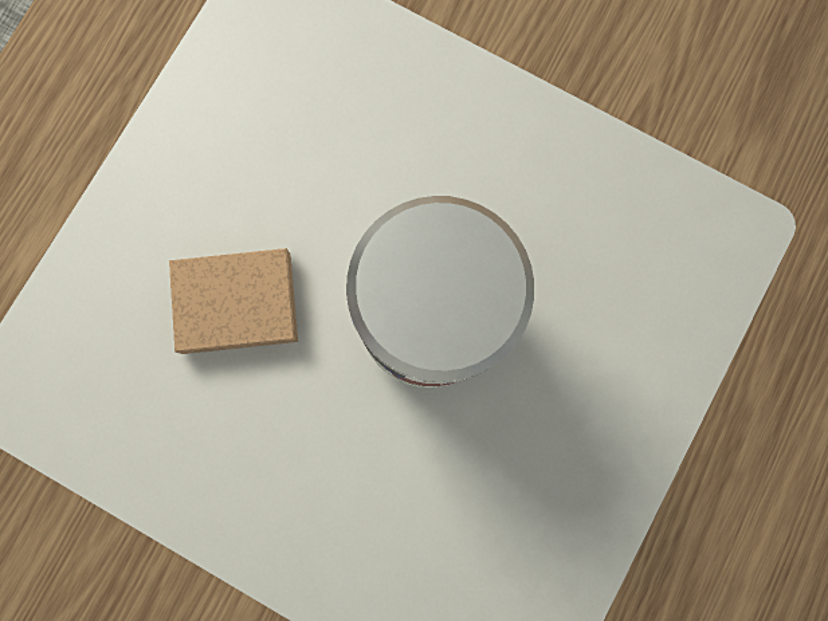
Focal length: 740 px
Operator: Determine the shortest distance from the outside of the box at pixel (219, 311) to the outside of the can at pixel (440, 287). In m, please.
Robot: about 0.033 metres
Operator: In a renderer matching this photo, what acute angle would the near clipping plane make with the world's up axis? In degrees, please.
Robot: about 83°
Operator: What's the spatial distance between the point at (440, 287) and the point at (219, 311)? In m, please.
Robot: about 0.144 metres
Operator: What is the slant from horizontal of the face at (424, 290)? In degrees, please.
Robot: about 0°
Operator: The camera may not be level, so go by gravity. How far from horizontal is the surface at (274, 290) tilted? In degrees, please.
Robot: about 0°
